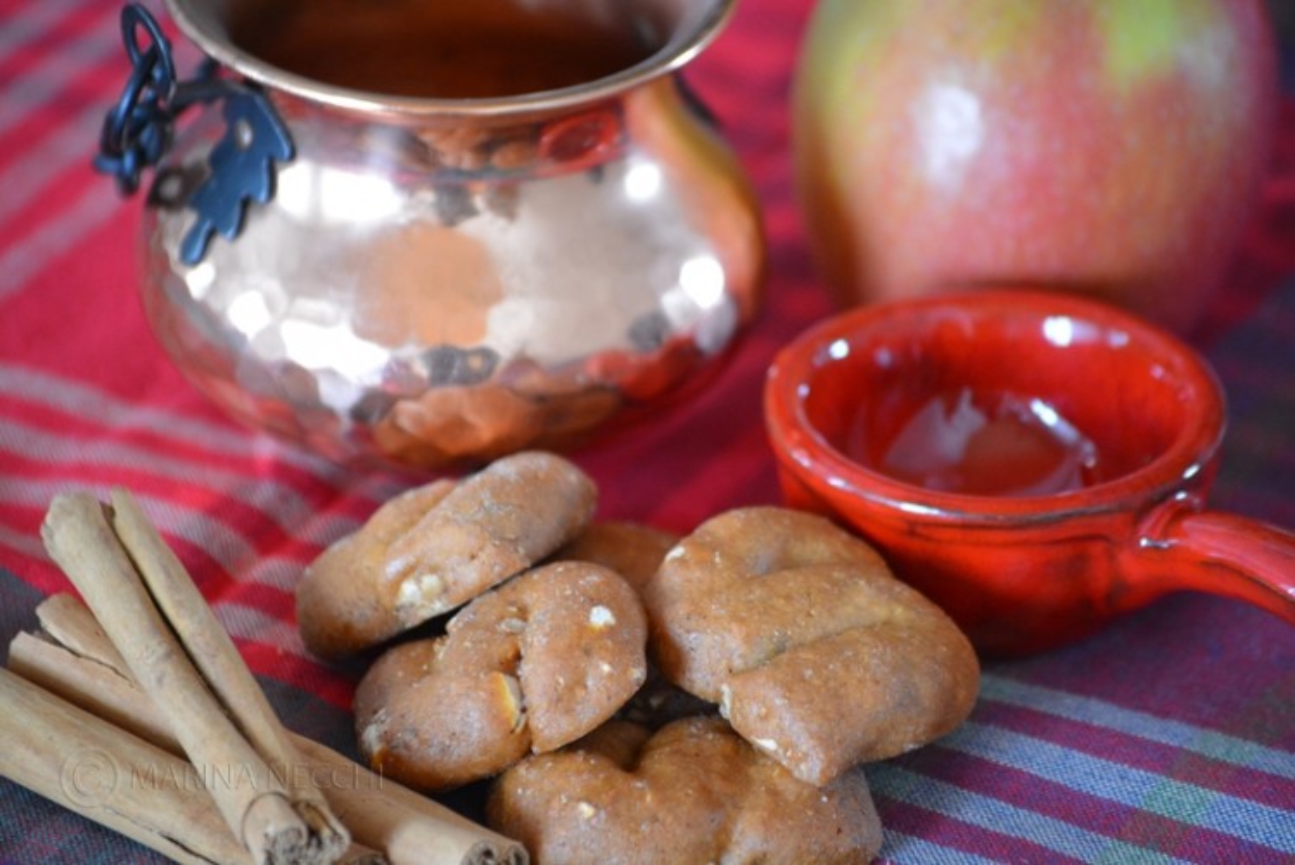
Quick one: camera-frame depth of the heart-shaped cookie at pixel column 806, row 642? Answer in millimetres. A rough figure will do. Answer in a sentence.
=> The picture puts the heart-shaped cookie at pixel column 806, row 642 at a depth of 334 millimetres.
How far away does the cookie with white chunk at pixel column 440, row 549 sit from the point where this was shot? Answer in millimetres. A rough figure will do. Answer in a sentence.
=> From the lens, the cookie with white chunk at pixel column 440, row 549 is about 341 millimetres away.
